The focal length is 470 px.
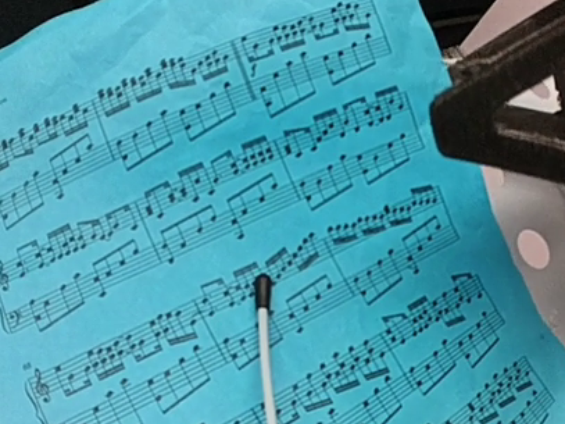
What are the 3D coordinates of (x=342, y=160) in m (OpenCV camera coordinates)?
(0.022, -0.019, 0.174)

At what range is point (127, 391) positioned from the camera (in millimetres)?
130

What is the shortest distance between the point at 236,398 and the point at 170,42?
0.13 metres

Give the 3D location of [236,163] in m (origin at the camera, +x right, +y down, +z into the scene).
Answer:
(-0.016, -0.017, 0.165)

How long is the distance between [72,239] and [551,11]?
0.651ft

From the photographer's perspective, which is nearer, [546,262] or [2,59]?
[2,59]

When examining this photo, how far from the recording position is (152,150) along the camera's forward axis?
0.523 feet

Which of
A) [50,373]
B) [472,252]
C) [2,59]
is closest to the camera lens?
[50,373]

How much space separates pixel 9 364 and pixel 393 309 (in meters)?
0.13

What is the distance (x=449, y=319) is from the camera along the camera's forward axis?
162 mm

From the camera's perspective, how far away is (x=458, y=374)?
0.501ft

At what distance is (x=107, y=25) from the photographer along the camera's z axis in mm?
159

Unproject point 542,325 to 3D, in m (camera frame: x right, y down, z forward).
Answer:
(0.108, 0.047, 0.170)

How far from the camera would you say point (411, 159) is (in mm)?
180

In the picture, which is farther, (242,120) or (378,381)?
(242,120)

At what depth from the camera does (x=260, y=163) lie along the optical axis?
167mm

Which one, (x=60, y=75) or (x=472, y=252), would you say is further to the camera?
(x=472, y=252)

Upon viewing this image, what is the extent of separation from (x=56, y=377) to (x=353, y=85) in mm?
146

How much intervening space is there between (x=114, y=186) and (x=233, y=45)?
0.216ft

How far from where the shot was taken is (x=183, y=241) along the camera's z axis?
6.11 inches

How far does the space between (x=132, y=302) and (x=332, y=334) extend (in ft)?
0.22

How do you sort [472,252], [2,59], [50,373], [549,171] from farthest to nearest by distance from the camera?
[472,252]
[2,59]
[50,373]
[549,171]

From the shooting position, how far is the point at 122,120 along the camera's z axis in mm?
159
